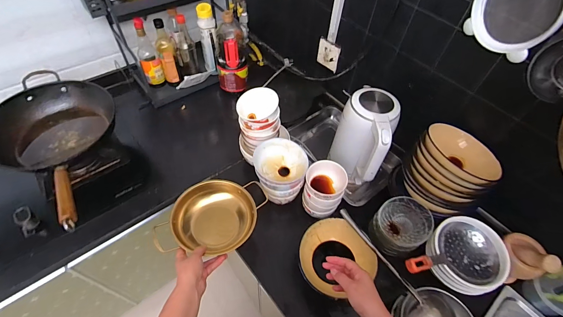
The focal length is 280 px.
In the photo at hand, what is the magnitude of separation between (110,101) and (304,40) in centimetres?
68.1

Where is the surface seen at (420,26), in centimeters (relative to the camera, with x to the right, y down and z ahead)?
(34.2, -32.5, 69.6)

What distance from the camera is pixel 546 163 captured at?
0.654 meters

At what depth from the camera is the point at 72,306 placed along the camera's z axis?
94.8 centimetres

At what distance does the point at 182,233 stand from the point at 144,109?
729mm

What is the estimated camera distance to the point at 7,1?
83.8 centimetres

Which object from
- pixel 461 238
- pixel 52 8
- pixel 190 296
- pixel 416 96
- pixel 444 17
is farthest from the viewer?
pixel 52 8

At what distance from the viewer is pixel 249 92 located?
787 mm

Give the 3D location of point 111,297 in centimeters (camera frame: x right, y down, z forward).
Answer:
(-64.8, 52.8, 105.9)

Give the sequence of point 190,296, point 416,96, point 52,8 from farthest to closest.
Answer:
point 52,8
point 416,96
point 190,296

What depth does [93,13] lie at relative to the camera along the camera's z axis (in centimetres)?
85.0

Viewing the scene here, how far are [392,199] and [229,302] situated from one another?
38.51 inches

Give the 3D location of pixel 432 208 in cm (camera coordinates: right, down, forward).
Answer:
(37.0, 12.2, 68.3)

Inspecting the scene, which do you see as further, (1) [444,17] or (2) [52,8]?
(2) [52,8]

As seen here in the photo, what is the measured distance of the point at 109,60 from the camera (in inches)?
40.58

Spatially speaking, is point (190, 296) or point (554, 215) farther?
point (554, 215)

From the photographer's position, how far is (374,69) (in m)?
0.844

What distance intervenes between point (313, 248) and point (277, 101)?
404mm

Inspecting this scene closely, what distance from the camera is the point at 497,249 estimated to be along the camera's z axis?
66.9 centimetres

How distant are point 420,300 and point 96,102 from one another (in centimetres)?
100.6

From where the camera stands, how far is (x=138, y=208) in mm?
857

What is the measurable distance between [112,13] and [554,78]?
105.9cm
